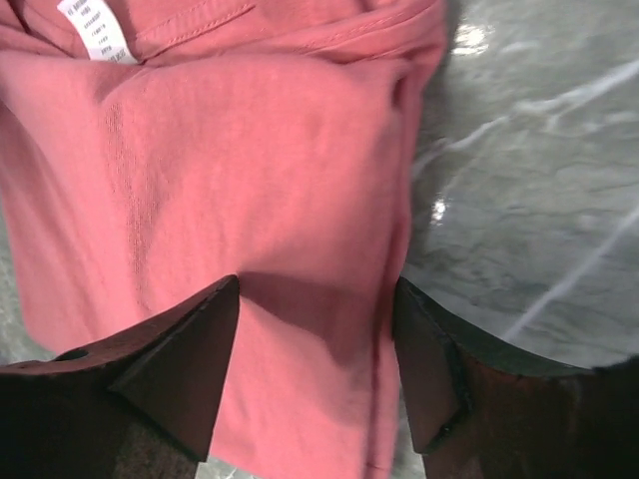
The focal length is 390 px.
The cloth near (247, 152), left of the hand or right of it? Left.
how far ahead along the gripper direction is the cloth Around 32 millimetres.
